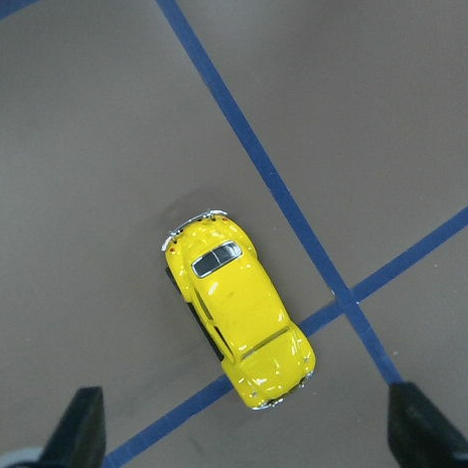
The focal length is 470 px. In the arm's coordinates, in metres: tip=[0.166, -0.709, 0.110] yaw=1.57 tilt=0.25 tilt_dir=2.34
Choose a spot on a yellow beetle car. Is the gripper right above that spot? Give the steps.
Yellow beetle car: at (265, 354)
Going straight down, the gripper lands at: (197, 344)
Offset right in the picture ≈ 0.031 m
Offset up in the picture ≈ -0.001 m
Picture right, in the arm's axes = (cos(yaw), sin(yaw)) = (cos(1.57), sin(1.57)) = (0.001, 1.000)
Picture up, in the arm's axes = (-sin(yaw), cos(yaw)) = (-1.000, 0.001)
Move = offset right × picture right + offset up × picture up = 0.031 × (0.001, 1.000) + (-0.001) × (-1.000, 0.001) = (0.001, 0.031) m
Target = tip + move = (0.166, -0.709) + (0.001, 0.031) = (0.167, -0.678) m
Length of the move = √(0.001² + 0.031²) = 0.031 m
Lined up (within 0.02 m)? 0.031 ≥ 0.02, so no
